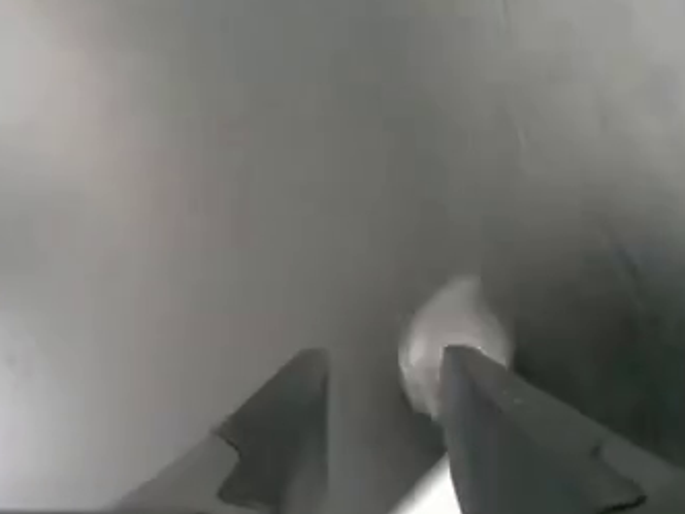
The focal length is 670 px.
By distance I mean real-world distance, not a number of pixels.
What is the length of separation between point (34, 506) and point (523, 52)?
15.5cm

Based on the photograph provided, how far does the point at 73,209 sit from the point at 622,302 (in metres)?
0.124

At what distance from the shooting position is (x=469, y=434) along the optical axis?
0.091 m

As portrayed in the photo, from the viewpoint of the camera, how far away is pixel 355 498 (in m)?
0.132

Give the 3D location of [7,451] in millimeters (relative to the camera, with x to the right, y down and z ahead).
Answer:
(-87, 50, 169)

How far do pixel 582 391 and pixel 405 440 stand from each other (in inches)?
1.33

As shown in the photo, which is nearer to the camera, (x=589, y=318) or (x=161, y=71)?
(x=589, y=318)

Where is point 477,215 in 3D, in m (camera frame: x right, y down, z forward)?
(0.025, -0.008, 0.124)

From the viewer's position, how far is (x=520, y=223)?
0.121 m

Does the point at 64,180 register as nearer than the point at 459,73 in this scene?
No

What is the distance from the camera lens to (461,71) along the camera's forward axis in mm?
126

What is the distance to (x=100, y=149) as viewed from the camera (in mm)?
158

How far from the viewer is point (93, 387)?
0.518ft

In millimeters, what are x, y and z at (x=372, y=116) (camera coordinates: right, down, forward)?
(6, -28, 132)

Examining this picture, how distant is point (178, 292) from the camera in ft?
0.488

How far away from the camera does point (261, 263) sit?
0.141m

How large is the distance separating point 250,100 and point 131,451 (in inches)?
3.33

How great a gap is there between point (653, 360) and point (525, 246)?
0.028 meters

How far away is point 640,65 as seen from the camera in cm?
11.4
